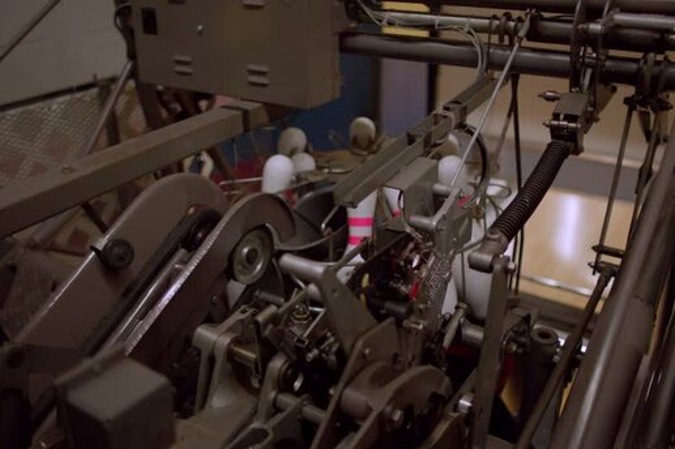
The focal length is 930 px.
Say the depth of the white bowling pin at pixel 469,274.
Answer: approx. 2.28 meters
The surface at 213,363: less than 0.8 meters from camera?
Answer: no
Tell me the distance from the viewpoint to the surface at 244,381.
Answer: approx. 1.56 meters
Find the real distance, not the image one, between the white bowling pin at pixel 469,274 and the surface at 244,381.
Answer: approx. 0.87 meters
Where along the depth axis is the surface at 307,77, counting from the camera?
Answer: approx. 2.14 meters
